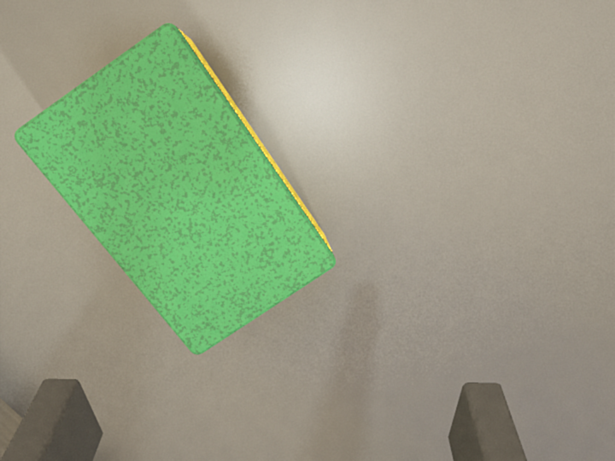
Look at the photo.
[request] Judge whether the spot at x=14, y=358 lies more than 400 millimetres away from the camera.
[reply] no
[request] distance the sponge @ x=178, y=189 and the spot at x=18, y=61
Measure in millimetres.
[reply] My estimate is 73 millimetres.
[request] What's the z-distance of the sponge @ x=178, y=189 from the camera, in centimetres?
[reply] 14.5 centimetres or so.
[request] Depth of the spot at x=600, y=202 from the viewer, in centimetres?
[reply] Close to 19.0 centimetres.
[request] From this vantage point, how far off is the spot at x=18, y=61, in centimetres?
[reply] The camera is 16.1 centimetres from the spot at x=18, y=61.
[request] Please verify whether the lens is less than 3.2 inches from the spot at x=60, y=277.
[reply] no
